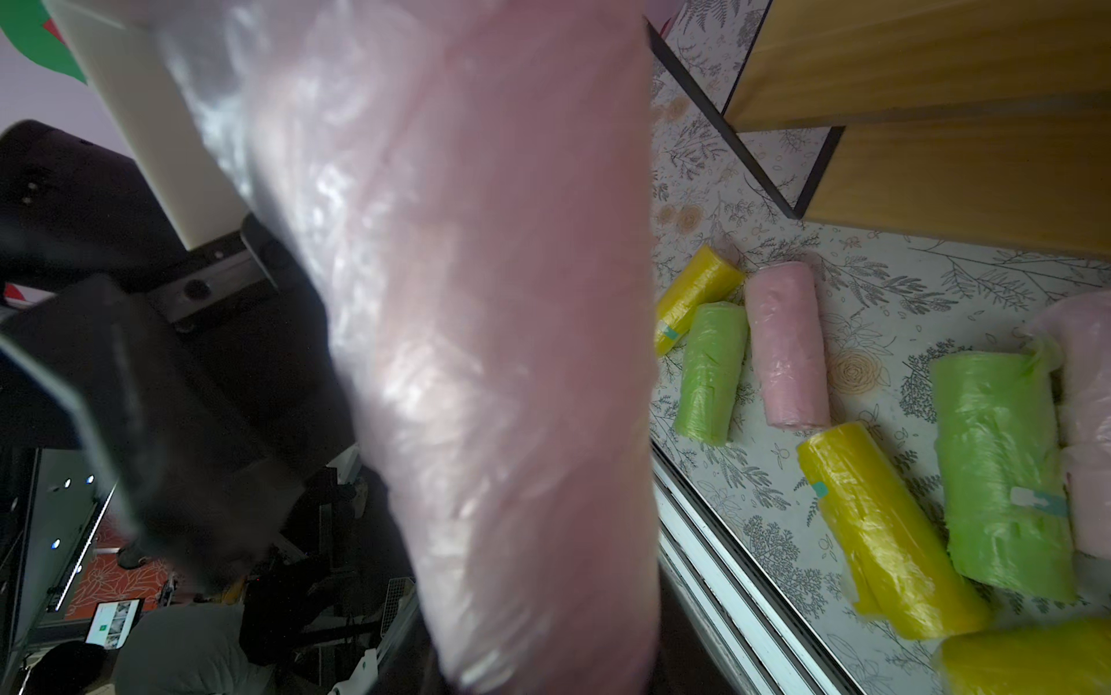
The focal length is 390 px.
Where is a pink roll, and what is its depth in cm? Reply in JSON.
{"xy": [781, 300], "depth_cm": 36.3}
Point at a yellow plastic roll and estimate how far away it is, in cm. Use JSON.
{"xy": [912, 589], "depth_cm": 25.8}
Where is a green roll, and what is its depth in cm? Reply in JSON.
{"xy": [715, 339], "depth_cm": 40.2}
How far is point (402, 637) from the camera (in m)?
0.07
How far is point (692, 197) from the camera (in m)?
0.53
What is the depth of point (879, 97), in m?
0.22
